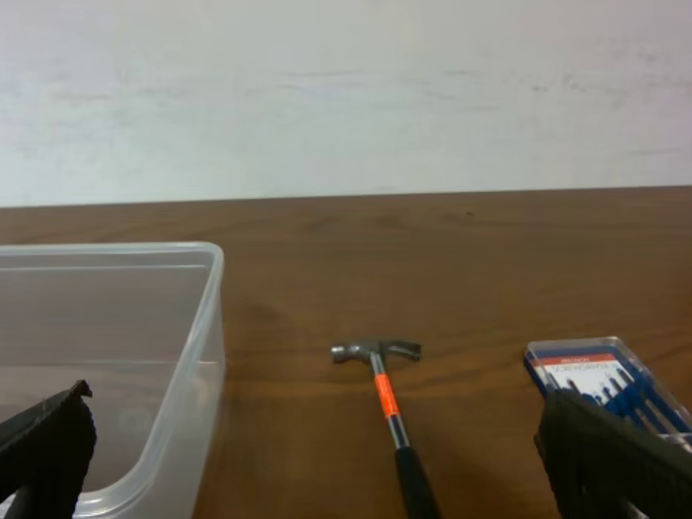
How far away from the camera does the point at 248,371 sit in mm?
339

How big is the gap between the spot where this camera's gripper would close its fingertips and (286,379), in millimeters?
245

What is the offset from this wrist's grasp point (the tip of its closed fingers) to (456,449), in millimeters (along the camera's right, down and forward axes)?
(73, 80, 192)

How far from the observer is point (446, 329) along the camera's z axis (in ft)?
1.263

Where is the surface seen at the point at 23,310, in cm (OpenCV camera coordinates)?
(-23.1, 3.7, 31.7)

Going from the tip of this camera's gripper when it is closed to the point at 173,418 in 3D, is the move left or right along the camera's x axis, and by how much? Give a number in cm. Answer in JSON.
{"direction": "left", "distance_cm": 6.4}

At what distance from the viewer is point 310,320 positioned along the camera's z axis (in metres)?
0.391

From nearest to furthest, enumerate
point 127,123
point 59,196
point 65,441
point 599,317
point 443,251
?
point 65,441, point 599,317, point 443,251, point 127,123, point 59,196

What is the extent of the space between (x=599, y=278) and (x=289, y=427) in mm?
325

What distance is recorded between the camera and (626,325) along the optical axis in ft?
1.289

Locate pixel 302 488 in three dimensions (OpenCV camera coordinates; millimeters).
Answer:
(-25, 128, 261)

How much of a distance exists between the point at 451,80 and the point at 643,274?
0.949ft

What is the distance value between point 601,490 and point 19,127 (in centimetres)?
66.8

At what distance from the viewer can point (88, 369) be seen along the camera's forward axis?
33.5cm

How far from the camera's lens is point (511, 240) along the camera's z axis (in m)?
0.516

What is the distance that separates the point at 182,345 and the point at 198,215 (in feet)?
0.867

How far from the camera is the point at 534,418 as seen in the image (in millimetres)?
308

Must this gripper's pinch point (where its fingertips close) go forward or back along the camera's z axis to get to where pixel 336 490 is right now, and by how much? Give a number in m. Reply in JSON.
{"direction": "forward", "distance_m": 0.166}

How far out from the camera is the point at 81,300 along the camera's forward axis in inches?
12.35

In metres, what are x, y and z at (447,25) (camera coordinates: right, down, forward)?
(0.112, -0.260, 0.524)

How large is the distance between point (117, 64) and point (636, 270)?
0.587m

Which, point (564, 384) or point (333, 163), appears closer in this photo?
point (564, 384)

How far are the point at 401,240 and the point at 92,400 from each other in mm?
332

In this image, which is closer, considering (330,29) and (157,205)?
(330,29)

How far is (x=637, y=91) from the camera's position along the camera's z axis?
1.907 ft

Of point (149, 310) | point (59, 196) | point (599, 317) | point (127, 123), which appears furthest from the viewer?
point (59, 196)

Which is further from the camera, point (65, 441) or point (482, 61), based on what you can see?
point (482, 61)
